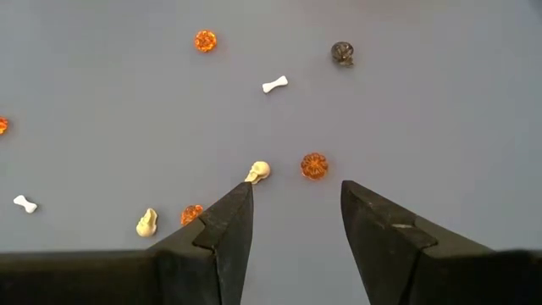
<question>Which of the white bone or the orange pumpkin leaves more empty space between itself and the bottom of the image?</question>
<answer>the white bone</answer>
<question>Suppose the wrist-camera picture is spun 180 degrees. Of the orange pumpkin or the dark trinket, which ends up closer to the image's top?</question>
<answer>the orange pumpkin</answer>
